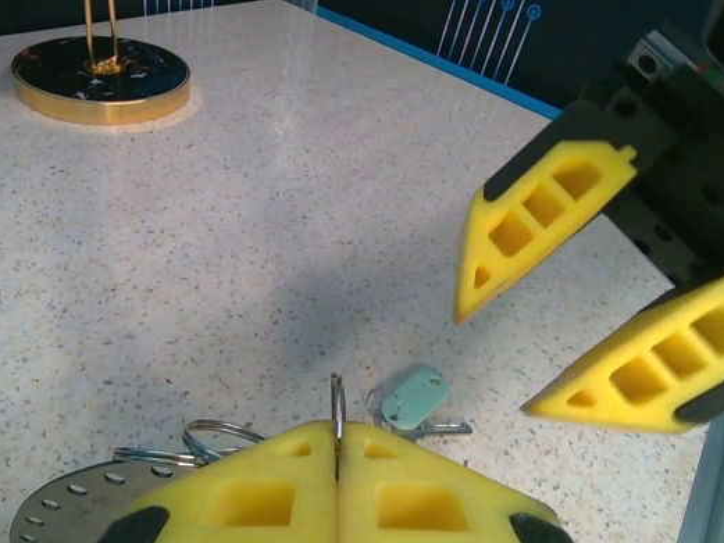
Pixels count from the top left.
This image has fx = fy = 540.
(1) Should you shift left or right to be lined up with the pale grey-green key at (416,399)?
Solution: right
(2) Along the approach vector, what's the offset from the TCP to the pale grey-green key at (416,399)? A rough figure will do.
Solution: 16 cm
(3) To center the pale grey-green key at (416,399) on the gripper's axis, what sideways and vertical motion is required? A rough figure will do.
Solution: 4 cm right / 13 cm down
